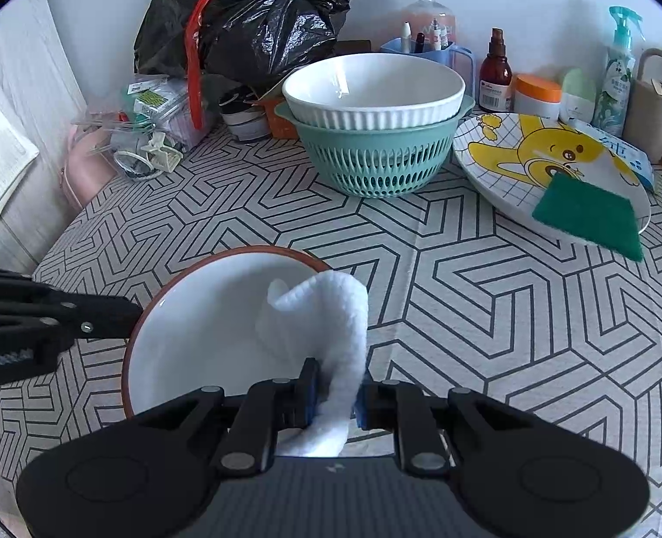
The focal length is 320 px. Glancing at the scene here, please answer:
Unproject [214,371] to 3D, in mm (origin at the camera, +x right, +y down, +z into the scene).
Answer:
(-64, 55, 164)

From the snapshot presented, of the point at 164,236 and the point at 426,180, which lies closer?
the point at 426,180

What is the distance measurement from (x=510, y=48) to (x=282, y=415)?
489mm

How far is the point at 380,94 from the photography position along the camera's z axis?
266 millimetres

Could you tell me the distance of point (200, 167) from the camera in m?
0.38

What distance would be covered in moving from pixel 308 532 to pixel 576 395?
0.18 metres

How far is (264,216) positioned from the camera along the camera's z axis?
286 mm

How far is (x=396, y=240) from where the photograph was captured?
240 millimetres

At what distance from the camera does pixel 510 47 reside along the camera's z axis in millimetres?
314

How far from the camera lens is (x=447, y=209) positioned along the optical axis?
25.5 centimetres

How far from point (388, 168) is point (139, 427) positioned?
0.697 ft

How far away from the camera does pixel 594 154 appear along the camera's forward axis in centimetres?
25.1

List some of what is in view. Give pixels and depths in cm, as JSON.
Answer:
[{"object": "white cloth", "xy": [332, 320], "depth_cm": 12.5}, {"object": "cartoon plate", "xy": [528, 163], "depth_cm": 27.1}]

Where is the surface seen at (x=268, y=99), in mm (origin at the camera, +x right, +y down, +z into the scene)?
(-72, -197, 335)

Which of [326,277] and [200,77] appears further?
[200,77]

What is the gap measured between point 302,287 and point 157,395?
0.09m

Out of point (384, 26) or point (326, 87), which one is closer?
point (326, 87)

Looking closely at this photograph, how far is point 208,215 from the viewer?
0.31 m
